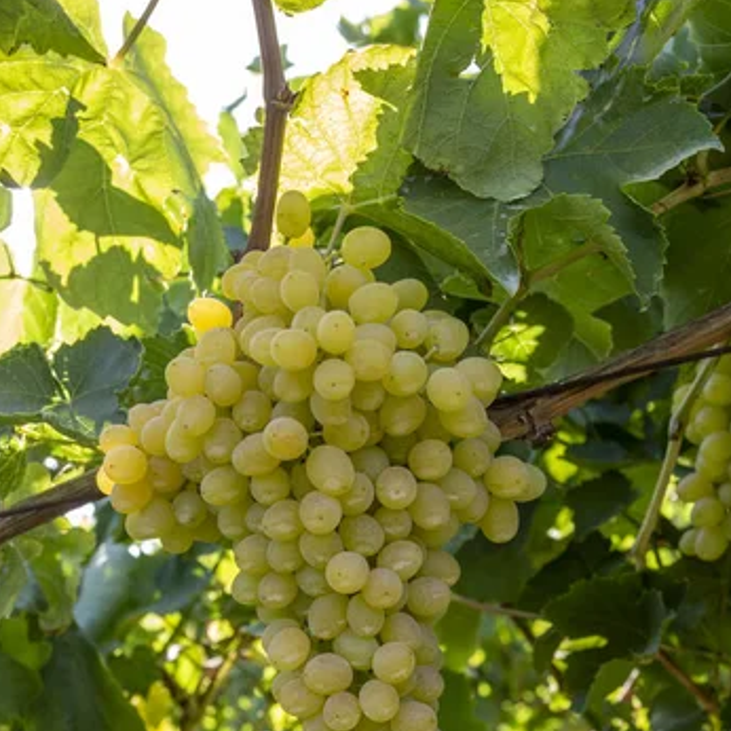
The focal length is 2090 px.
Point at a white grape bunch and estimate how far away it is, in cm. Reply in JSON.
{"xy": [334, 535], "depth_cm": 70.2}
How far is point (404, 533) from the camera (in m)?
0.70
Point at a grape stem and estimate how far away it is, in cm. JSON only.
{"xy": [668, 463], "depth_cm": 91.6}
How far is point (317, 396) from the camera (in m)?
0.69
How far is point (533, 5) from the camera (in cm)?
75.6
